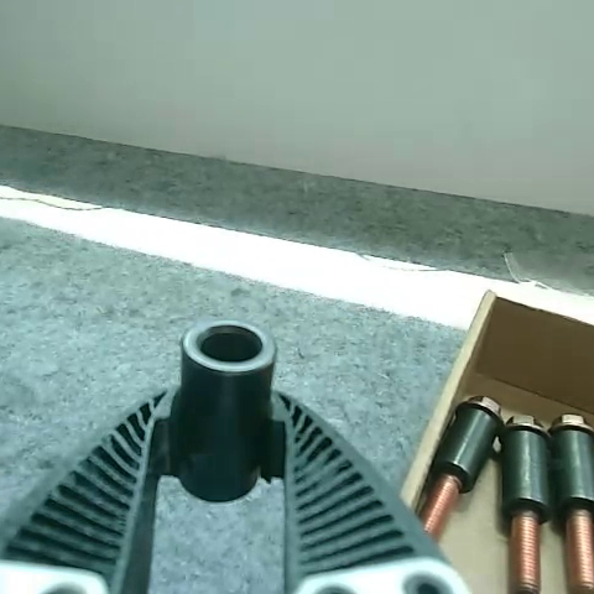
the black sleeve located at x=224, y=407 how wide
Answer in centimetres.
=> 1.9 cm
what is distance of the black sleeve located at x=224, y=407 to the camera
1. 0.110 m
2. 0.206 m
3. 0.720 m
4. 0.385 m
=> 1.
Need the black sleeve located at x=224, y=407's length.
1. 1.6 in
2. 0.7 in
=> 1.
